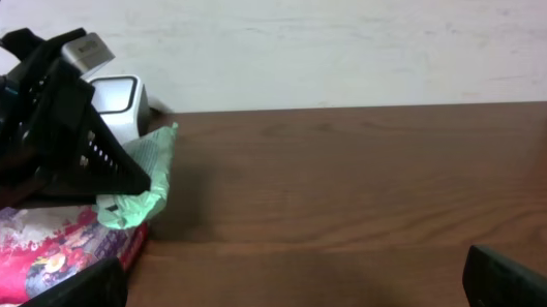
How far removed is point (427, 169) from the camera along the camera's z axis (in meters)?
0.42

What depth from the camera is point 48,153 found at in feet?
0.60

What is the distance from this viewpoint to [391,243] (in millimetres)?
318

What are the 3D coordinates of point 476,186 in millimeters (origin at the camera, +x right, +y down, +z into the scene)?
(242, 39, 387)

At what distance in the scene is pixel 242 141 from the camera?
51.5cm

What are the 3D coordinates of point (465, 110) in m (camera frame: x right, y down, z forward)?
(0.340, -0.077, 0.578)

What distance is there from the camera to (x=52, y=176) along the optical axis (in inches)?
7.56

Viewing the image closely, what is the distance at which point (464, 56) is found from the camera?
1.851 ft

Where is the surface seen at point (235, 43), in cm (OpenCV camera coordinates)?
(-6.2, -18.0, 55.7)

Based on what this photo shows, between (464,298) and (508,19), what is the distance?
491 mm

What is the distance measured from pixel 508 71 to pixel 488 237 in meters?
0.40

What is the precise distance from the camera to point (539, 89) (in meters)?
0.59

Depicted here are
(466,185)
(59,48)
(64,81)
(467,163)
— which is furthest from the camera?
(467,163)

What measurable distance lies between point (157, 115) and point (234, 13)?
22.5cm

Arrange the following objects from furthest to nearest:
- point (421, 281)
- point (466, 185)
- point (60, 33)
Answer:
point (60, 33)
point (466, 185)
point (421, 281)

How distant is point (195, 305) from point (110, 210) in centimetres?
10.3

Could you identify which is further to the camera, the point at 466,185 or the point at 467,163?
the point at 467,163

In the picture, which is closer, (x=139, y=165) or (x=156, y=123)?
(x=139, y=165)

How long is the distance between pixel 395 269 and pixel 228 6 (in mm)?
445

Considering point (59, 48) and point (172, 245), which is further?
point (172, 245)

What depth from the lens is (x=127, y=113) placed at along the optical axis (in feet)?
1.51

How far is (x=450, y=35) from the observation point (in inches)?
21.54

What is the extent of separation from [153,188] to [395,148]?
1.128ft
